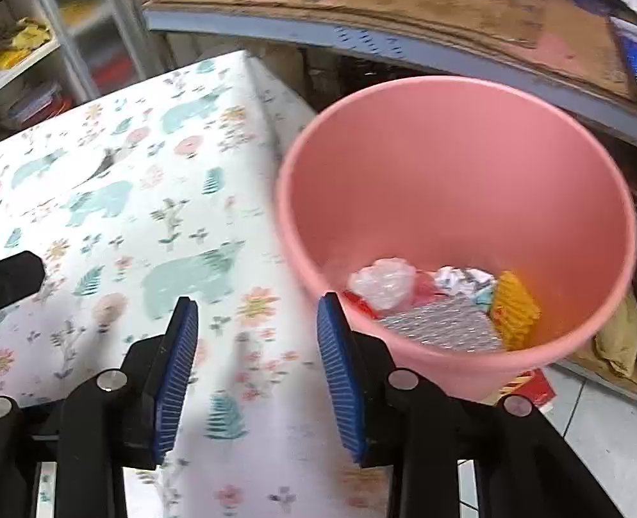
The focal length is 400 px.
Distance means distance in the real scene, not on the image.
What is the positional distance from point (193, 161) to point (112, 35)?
57.3 centimetres

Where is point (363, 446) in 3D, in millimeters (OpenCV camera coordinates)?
(10, 38, 73)

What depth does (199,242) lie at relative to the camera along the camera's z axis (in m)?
0.227

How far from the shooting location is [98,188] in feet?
0.888

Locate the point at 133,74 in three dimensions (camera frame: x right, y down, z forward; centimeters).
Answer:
(-36.7, -36.8, 66.7)

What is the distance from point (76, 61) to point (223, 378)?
3.260 feet

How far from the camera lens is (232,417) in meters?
0.163

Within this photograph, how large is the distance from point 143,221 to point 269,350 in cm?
13.4

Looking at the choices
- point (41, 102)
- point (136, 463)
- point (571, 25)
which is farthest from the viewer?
point (41, 102)

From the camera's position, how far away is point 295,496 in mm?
138

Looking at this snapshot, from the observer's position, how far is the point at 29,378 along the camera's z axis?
0.591 feet

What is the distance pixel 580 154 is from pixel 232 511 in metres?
0.294

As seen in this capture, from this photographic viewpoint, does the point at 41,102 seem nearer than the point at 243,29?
No

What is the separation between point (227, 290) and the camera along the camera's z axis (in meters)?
0.205

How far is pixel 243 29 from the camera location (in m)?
0.407

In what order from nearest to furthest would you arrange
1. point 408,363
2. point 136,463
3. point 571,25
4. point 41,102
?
point 136,463
point 408,363
point 571,25
point 41,102

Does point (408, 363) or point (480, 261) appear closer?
point (408, 363)

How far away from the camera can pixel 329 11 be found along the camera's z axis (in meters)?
0.331

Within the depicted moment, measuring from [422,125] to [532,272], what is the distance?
0.169 metres

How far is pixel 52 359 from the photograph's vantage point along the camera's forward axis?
7.37 inches

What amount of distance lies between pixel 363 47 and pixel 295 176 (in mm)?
205

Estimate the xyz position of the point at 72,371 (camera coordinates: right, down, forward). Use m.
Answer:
(-0.133, 0.068, 0.183)
